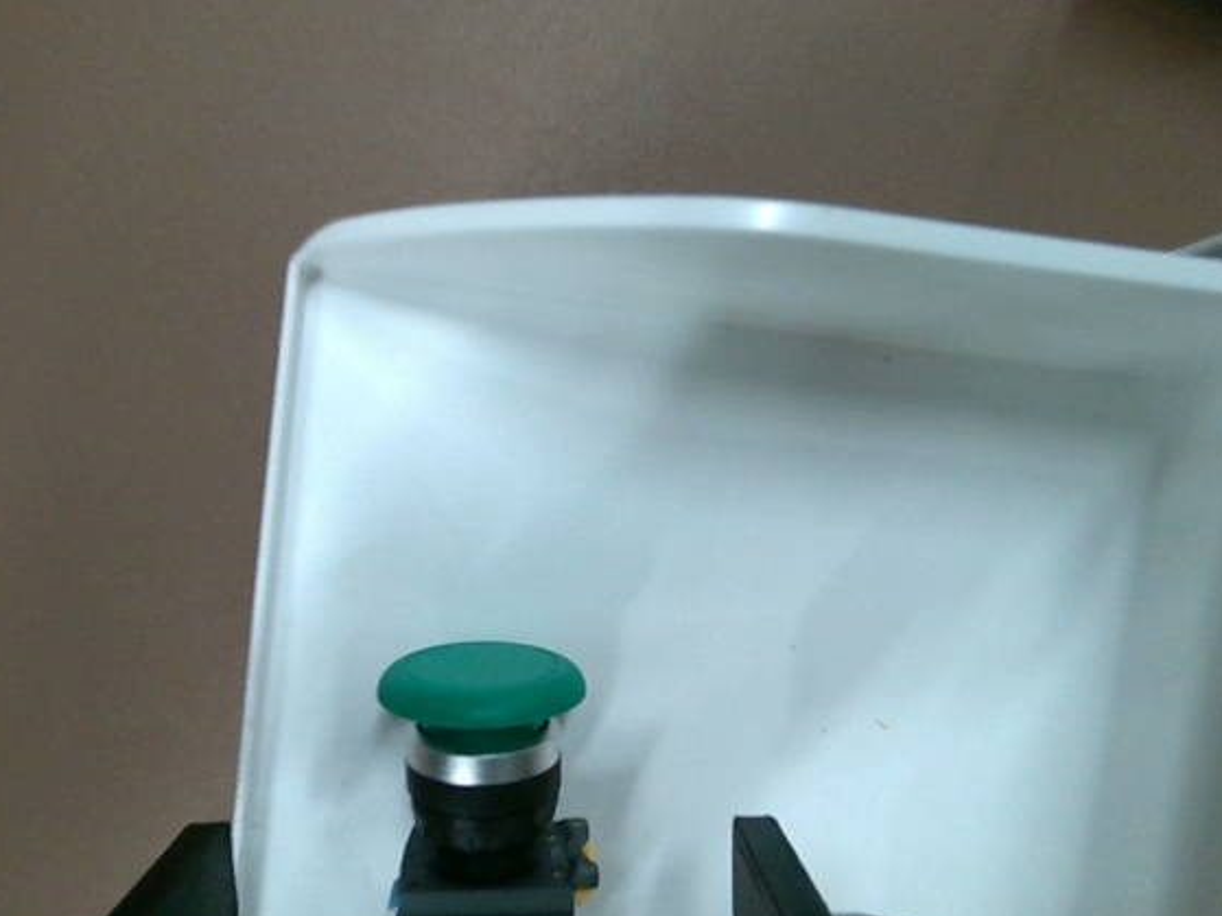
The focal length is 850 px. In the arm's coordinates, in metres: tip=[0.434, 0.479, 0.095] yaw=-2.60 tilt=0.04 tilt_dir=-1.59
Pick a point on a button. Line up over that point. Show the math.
Button: at (484, 838)
Spot straight below the gripper: (484, 807)
Offset right in the picture ≈ 0.000 m
Offset up in the picture ≈ -0.007 m
Picture right, in the arm's axes = (cos(yaw), sin(yaw)) = (cos(-2.60), sin(-2.60)) = (-0.857, -0.516)
Picture up, in the arm's axes = (-sin(yaw), cos(yaw)) = (0.516, -0.857)
Move = offset right × picture right + offset up × picture up = 0.000 × (-0.857, -0.516) + (-0.007) × (0.516, -0.857) = (-0.004, 0.006) m
New position = tip + move = (0.434, 0.479) + (-0.004, 0.006) = (0.430, 0.485) m
Distance to move = √((-0.004)² + 0.006²) = 0.007 m
Lined up before moving (within 0.02 m)? 0.007 < 0.02, so yes
